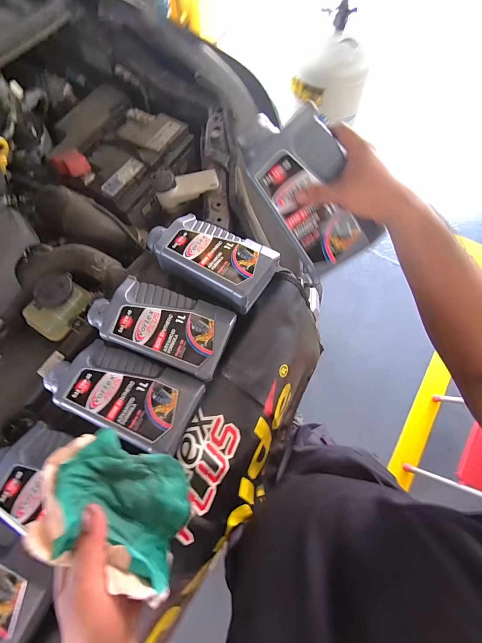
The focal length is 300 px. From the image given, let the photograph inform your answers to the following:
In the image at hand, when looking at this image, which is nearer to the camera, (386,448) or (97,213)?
(97,213)

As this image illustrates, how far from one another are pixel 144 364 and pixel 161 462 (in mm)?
174

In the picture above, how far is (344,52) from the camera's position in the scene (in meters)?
1.233

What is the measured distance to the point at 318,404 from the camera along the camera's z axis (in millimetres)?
1722

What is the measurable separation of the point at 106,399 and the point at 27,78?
94.1cm

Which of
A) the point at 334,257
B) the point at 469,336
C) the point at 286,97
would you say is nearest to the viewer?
the point at 469,336

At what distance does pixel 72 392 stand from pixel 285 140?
44.1 centimetres

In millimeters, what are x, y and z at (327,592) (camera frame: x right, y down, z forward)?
(70, 220, 240)

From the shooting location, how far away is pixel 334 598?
0.759ft

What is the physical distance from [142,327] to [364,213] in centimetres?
35.0

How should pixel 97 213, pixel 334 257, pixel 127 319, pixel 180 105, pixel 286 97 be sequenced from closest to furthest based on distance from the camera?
pixel 334 257
pixel 127 319
pixel 97 213
pixel 180 105
pixel 286 97

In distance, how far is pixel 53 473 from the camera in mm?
242

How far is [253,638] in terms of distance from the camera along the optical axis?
0.825 ft

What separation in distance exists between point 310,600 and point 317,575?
22 mm

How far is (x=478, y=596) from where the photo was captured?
0.180m

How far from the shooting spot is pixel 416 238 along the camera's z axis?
0.342 metres

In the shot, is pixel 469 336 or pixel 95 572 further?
pixel 469 336

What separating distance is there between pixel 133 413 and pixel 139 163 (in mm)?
563

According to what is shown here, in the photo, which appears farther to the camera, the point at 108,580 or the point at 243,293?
the point at 243,293

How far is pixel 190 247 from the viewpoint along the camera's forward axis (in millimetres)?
496

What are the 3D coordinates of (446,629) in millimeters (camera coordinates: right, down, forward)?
(122, 183, 176)

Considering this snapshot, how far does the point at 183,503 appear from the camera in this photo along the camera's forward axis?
1.021 feet

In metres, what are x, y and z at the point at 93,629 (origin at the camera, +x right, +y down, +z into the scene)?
(-0.106, 0.222, 0.212)
